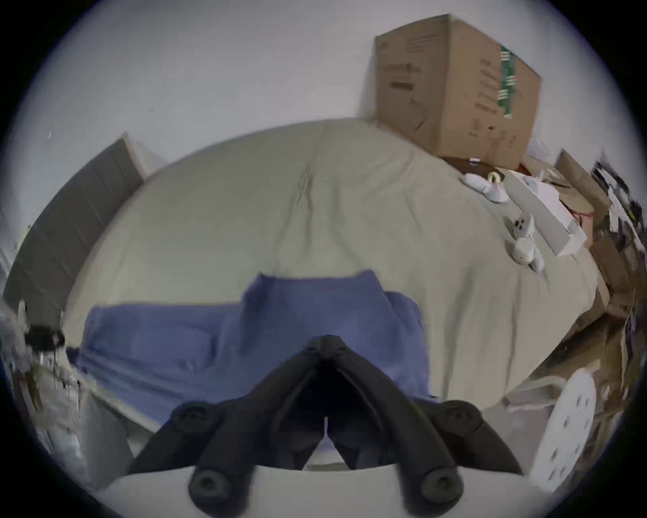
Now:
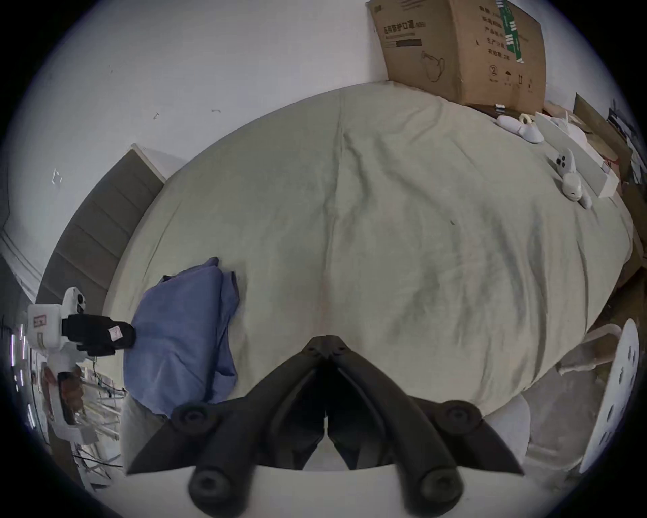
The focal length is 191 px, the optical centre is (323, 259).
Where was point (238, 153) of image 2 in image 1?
[214, 172]
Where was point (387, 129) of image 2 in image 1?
[348, 180]
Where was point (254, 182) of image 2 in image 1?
[220, 212]
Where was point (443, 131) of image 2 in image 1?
[401, 188]
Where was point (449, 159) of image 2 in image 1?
[395, 221]
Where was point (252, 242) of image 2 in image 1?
[206, 273]
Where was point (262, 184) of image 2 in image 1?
[225, 216]
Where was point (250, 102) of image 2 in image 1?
[240, 116]
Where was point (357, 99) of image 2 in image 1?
[336, 138]
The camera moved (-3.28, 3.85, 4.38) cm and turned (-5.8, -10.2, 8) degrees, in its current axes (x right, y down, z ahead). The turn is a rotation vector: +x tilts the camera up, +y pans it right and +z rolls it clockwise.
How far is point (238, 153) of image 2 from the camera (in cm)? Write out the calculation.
Match in image 1: (214, 172)
Lens distortion: too large to triangulate
Estimated depth ~ 49.7 cm
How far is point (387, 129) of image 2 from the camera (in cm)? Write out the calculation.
Match in image 1: (348, 180)
Lens distortion: too large to triangulate
Estimated depth ~ 30.9 cm
